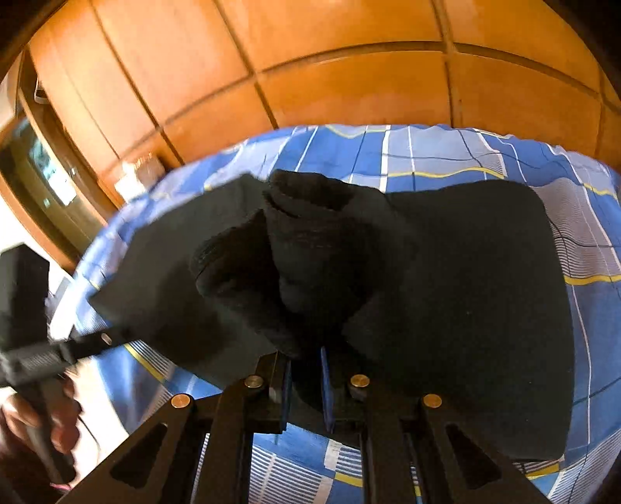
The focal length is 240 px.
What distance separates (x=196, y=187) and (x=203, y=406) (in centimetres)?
46.9

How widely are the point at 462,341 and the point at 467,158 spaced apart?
27.1 cm

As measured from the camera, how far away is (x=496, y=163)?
22.4 cm

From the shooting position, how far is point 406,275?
0.410 feet

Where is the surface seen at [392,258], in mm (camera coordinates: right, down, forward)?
(48, -6, 129)

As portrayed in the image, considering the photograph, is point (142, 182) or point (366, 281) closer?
point (366, 281)

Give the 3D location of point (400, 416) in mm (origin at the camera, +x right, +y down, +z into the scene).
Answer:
(30, 47, 61)

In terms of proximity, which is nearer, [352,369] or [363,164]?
[352,369]

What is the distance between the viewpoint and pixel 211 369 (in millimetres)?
153

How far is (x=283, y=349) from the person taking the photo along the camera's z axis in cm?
10.3

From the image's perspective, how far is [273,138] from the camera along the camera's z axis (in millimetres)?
399

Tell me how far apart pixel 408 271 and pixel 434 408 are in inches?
3.18

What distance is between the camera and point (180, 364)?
0.17 m

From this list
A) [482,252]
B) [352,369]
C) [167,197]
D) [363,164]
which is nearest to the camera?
[352,369]

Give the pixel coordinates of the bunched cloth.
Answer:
[295,271]

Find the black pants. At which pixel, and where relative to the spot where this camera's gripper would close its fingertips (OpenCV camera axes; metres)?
(466, 271), offset (0.092, -0.035, -0.011)

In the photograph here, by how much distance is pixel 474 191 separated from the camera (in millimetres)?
149

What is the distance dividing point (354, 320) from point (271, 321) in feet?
0.14

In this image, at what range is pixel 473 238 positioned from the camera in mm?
127
